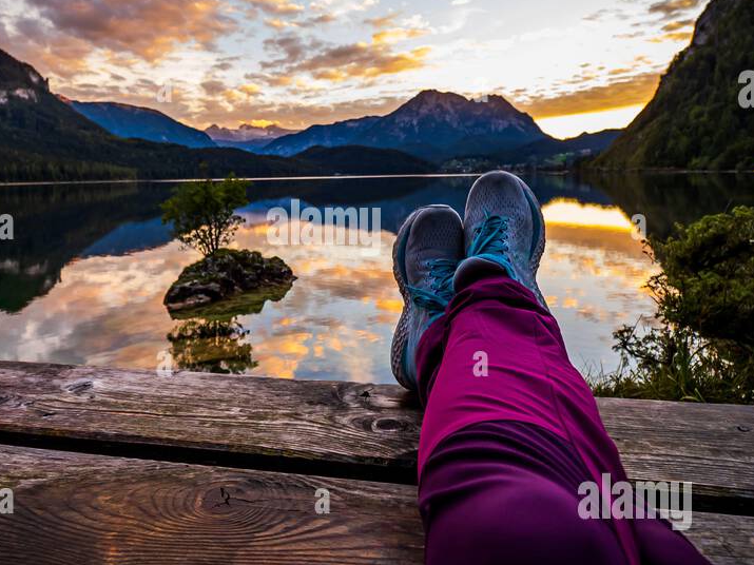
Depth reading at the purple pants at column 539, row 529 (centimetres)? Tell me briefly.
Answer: About 57.3 centimetres from the camera.
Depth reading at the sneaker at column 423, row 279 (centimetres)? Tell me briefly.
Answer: About 89.6 centimetres from the camera.
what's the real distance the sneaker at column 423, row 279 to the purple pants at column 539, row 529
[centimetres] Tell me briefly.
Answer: They're about 40.2 centimetres apart.
